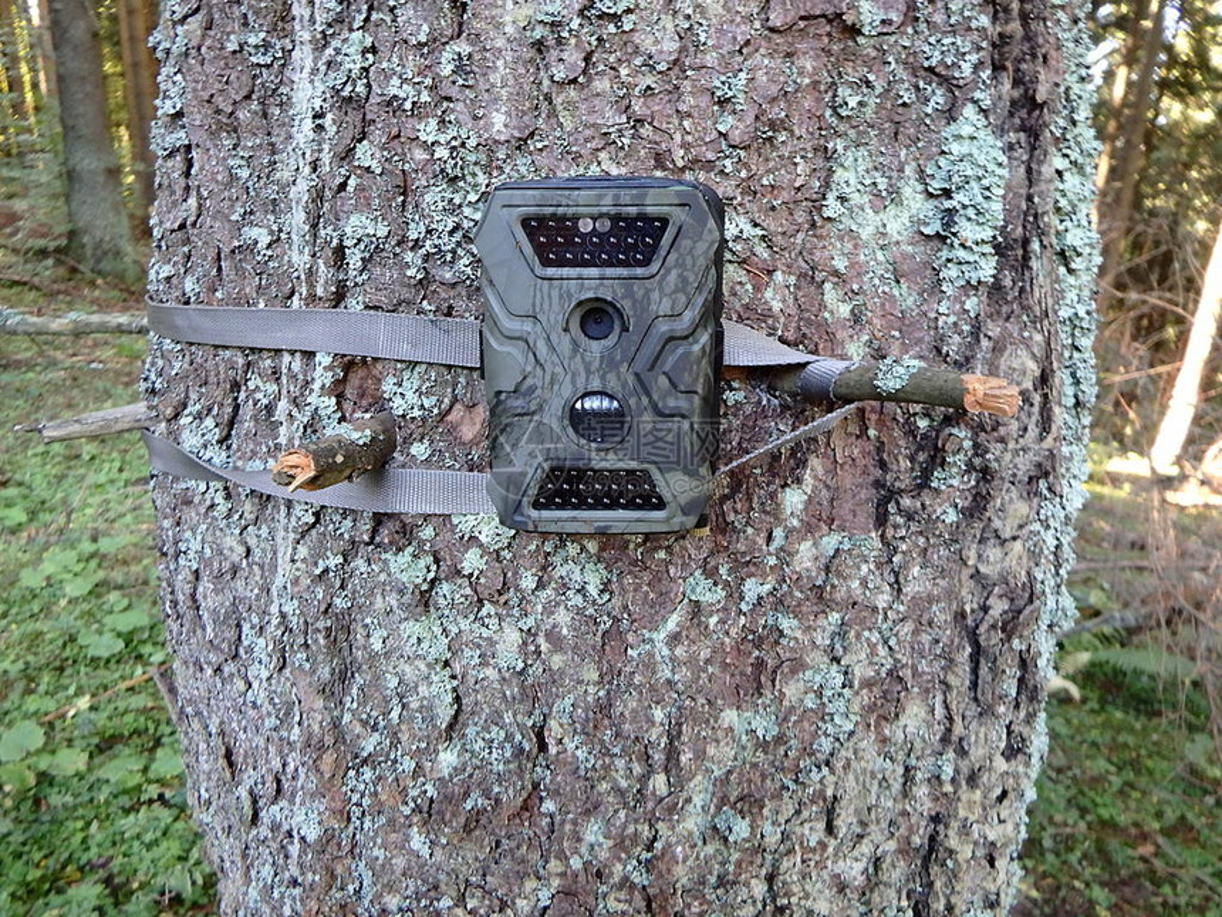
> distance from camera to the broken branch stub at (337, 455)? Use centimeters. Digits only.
41.5
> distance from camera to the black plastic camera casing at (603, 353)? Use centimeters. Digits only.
41.7
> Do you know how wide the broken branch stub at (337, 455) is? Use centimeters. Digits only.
1.8
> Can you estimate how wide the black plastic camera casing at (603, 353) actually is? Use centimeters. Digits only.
9.0
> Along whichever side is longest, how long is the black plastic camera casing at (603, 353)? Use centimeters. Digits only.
13.6
